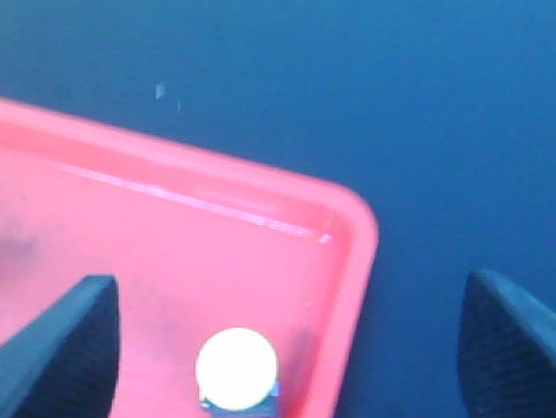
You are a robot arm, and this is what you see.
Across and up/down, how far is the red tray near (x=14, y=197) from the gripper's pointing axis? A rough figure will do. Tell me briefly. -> Move 0.19 m left and 0.13 m down.
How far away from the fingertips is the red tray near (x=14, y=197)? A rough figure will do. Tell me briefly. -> The gap is 0.41 m.
